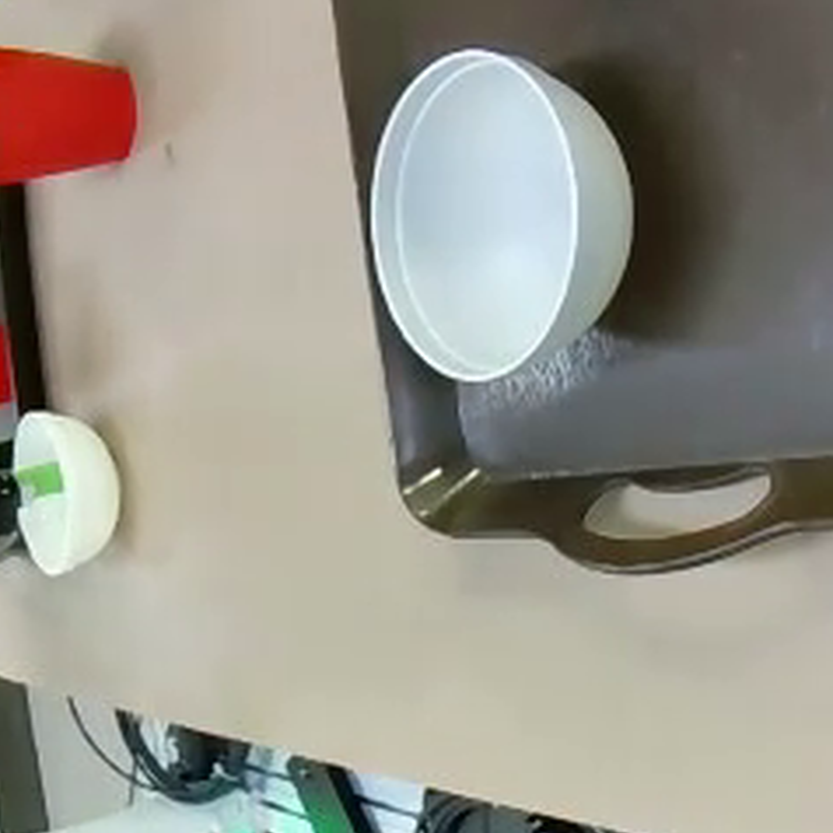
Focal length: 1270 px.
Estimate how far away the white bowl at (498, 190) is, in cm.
44.2
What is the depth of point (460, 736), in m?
0.579
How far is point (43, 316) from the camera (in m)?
0.937
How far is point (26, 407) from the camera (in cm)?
95.2
